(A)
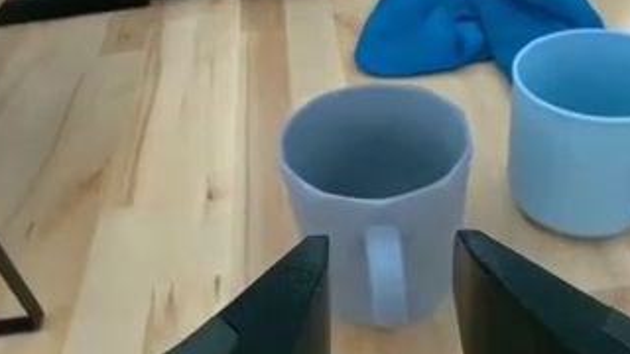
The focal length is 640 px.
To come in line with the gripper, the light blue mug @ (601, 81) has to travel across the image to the left.
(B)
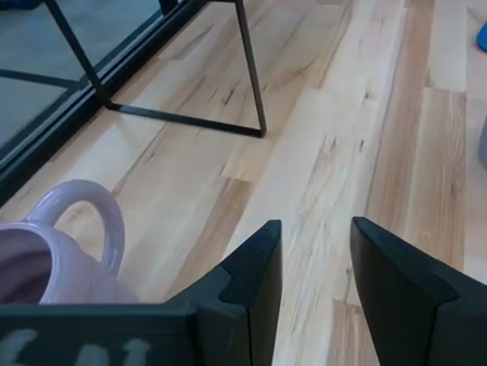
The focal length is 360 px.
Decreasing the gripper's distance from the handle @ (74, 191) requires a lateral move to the left.
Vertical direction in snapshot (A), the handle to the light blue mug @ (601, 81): up.
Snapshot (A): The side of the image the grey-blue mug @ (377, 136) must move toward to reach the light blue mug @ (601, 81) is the right.
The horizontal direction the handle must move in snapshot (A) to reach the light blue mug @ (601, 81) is right.
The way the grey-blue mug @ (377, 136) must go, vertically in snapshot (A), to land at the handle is down.
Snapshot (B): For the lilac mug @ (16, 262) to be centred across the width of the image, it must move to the right.
